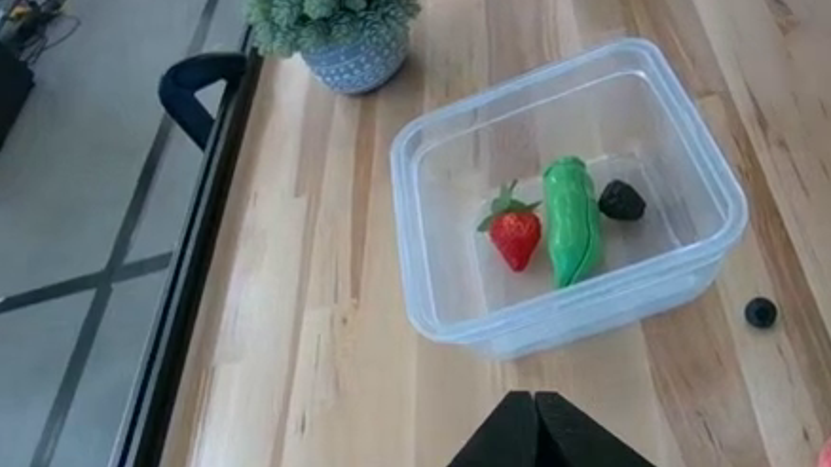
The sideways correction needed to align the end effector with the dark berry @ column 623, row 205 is 0.069 metres right.
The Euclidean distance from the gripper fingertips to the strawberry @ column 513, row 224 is 0.267 metres.
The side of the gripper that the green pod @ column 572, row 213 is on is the right.
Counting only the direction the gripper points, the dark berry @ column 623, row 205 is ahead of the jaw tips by 0.264 metres.
